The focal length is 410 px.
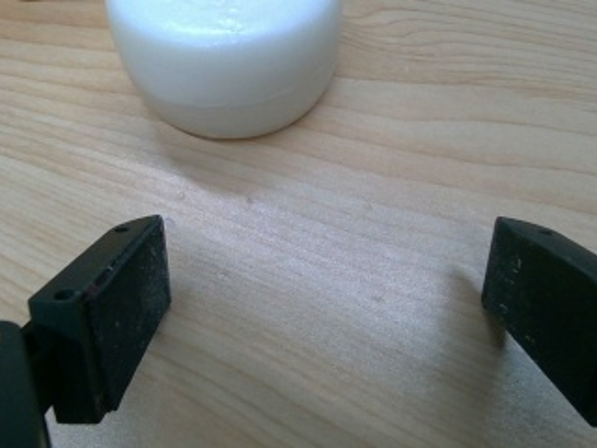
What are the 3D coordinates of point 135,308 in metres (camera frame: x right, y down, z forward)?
(-0.030, 0.016, 0.074)

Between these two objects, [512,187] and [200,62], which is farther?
[512,187]

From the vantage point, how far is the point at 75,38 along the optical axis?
146 millimetres

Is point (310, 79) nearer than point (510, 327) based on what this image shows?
No

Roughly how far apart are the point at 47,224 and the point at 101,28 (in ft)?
0.269

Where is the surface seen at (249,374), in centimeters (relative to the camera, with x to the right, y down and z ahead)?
(-1.2, 3.5, 9.4)

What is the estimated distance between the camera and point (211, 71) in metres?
0.099

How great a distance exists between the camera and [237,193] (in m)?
0.117

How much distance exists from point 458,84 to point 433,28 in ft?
0.094

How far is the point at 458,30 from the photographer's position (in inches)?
5.92

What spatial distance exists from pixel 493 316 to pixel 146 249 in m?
0.083

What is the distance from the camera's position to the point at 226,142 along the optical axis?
12.5 centimetres

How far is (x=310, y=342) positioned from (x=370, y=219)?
0.038m

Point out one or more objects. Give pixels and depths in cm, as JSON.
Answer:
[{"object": "white round container", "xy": [224, 56], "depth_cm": 9.7}]

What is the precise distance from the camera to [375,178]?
0.392 feet

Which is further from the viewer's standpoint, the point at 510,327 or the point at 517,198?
the point at 517,198

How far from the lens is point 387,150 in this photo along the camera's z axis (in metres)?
0.124

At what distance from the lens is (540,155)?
125mm
